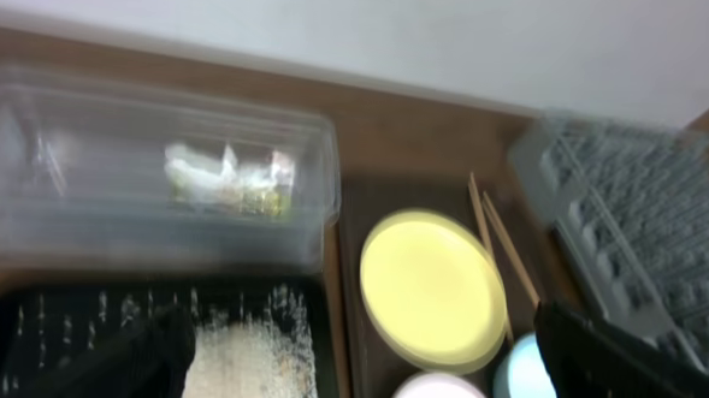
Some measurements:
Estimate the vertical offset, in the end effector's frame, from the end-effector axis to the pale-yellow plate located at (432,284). Shift 24.5 cm down.
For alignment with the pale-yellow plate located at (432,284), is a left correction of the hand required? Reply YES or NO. NO
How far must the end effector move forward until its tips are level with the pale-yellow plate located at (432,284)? 29.8 cm along the approach axis.
